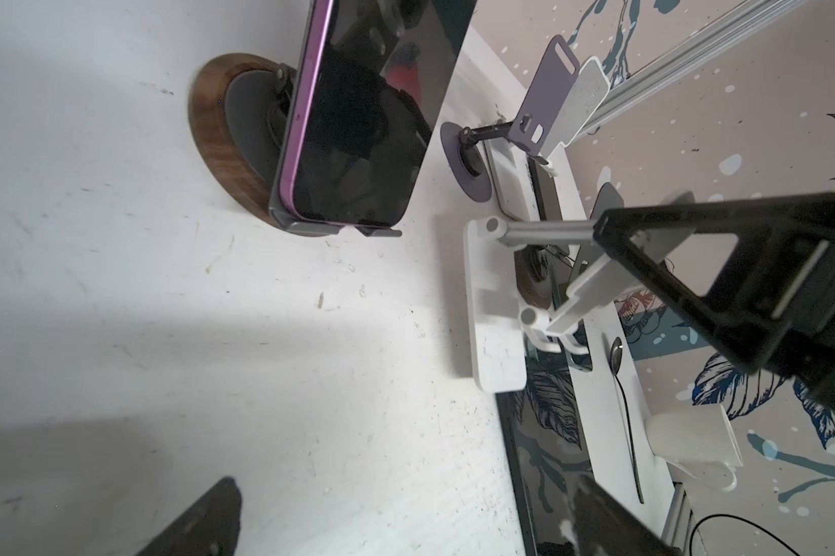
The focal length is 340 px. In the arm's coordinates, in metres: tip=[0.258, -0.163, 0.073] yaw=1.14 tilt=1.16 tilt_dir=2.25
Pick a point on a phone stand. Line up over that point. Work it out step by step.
Phone stand: pixel (241, 87)
Where the gripper would land: (289, 490)
Offset right in the picture ~ -0.060 m
Offset up in the picture ~ 0.157 m
Picture right, in the arm's axes = (cos(yaw), sin(yaw)) = (cos(1.14), sin(1.14)) = (0.418, 0.909)
Picture up, in the arm's axes = (-sin(yaw), cos(yaw)) = (-0.909, 0.418)
Move = offset right * picture right + offset up * picture up = -0.060 * (0.418, 0.909) + 0.157 * (-0.909, 0.418) = (-0.168, 0.011) m
Goal = tip + move = (0.258, -0.163) + (-0.168, 0.011) = (0.090, -0.152) m
Length of the move = sqrt((-0.168)**2 + 0.011**2) = 0.168 m
Lined up before moving (within 0.02 m)? 0.168 >= 0.02, so no
